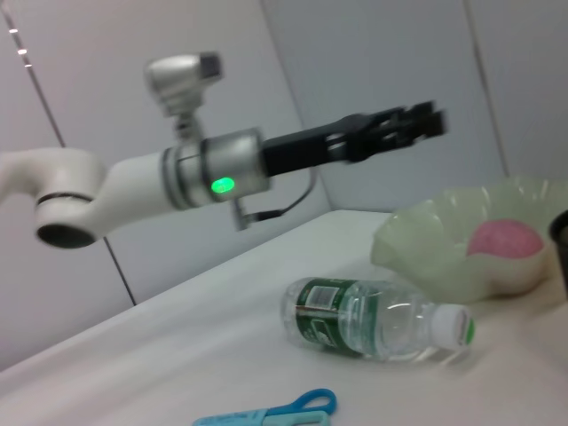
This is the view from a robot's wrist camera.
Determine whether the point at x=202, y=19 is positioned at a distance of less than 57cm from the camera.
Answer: No
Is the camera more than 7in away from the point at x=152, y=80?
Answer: Yes
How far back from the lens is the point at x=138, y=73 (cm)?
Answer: Maybe 83.0cm.
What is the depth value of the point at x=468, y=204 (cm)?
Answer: It's 60.4cm away.
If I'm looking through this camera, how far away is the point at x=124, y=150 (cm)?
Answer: I'd estimate 83.6cm.
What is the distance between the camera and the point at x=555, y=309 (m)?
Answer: I'd say 0.424m.
